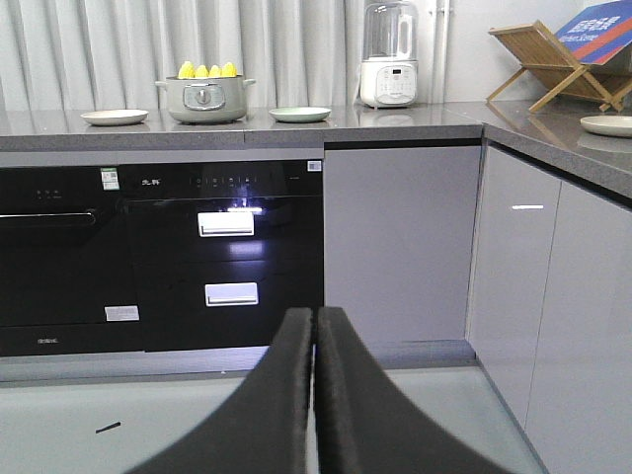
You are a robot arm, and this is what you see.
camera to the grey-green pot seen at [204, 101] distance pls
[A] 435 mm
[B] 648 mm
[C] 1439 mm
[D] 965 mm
[C] 1439 mm
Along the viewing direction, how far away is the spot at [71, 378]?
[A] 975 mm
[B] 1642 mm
[B] 1642 mm
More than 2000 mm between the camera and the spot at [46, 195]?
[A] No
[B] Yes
[A] No
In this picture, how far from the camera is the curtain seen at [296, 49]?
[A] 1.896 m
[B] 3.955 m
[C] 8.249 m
[A] 1.896 m
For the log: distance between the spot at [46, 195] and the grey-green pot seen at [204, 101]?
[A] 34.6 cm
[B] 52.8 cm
[B] 52.8 cm
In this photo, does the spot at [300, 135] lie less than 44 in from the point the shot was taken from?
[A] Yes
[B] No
[B] No
